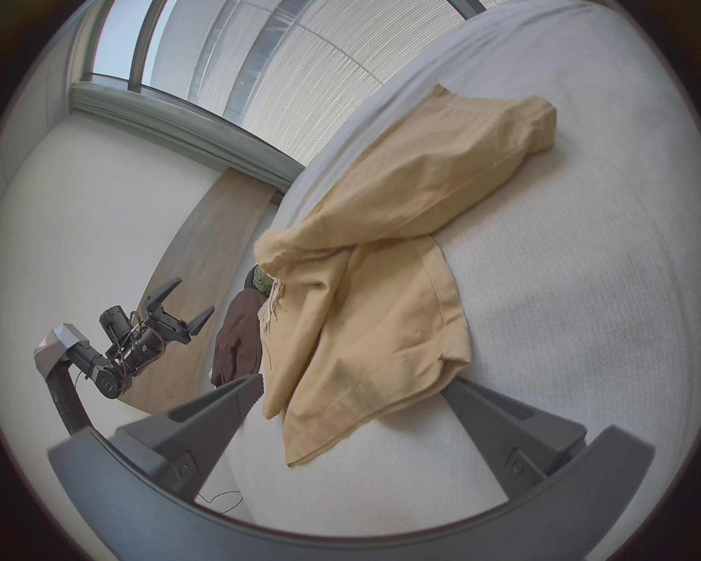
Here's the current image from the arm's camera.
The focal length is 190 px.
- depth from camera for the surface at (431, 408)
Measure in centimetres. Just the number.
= 8.5
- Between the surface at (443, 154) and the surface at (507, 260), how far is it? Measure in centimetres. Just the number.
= 7.2
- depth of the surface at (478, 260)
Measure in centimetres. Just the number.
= 9.5
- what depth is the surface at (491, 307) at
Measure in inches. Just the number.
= 3.2
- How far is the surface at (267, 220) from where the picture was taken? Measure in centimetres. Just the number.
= 118.0
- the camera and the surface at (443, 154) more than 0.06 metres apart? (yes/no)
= yes
